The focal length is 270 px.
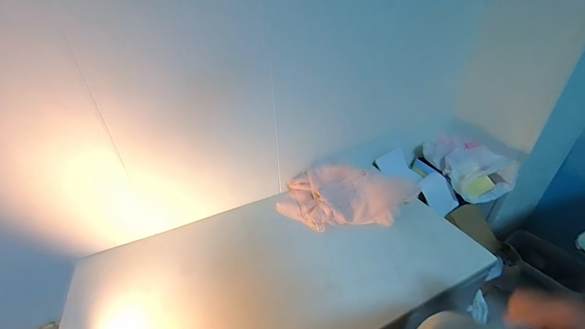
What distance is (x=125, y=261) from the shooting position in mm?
697

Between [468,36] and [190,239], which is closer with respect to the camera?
[190,239]

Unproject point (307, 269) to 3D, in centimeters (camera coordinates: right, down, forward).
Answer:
(4.0, 27.3, 69.7)

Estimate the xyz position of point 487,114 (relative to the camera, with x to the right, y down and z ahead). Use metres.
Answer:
(0.690, -0.178, 0.949)

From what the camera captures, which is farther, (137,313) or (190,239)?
(190,239)

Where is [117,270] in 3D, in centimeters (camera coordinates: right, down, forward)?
(-44.3, 26.9, 67.8)

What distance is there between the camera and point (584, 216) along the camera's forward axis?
0.965m

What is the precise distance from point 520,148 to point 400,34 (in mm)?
573

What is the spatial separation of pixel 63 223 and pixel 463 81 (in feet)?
5.029

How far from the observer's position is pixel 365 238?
0.706 m

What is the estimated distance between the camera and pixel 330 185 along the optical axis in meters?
0.831

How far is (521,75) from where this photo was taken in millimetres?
841

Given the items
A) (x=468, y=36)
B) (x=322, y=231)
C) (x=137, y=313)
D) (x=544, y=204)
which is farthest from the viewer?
(x=544, y=204)

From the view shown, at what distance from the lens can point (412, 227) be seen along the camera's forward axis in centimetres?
76.3

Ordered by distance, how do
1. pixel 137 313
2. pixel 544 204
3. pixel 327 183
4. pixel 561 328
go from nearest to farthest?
pixel 561 328, pixel 137 313, pixel 327 183, pixel 544 204

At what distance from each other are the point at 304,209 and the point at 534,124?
30.24 inches

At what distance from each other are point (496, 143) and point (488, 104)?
0.457 feet

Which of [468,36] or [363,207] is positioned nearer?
[363,207]

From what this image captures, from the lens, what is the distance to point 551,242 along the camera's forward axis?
1.065m

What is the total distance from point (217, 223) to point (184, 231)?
96 millimetres

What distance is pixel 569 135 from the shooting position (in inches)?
39.56

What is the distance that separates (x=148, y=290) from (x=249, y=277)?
24.1cm

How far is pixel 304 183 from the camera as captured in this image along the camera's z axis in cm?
85.7
